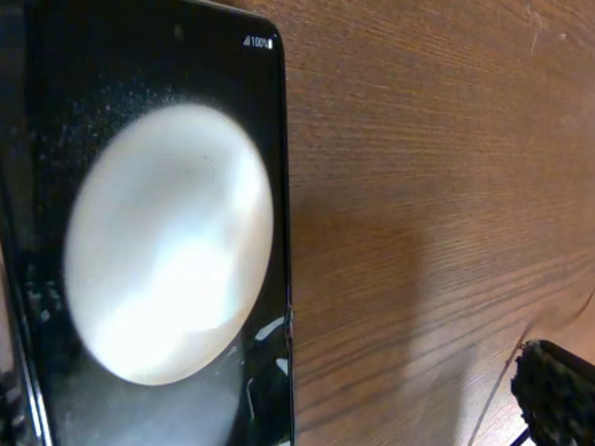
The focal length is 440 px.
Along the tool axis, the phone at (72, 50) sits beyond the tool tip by 11 millimeters.
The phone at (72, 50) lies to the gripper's left.
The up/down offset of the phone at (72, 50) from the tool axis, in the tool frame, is 63 millimeters up.
